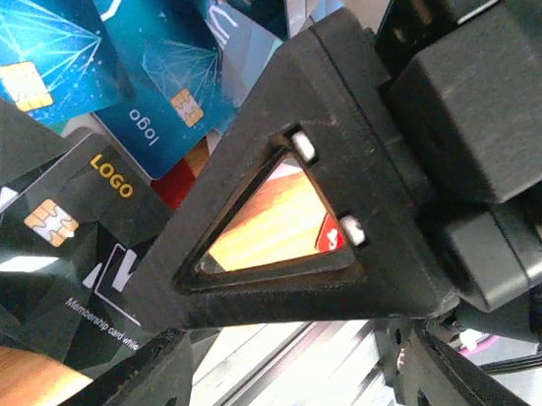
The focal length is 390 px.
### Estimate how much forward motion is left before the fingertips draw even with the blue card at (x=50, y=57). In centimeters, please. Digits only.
3.5

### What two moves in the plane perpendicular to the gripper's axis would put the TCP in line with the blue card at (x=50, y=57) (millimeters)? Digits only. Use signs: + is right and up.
-65, 66

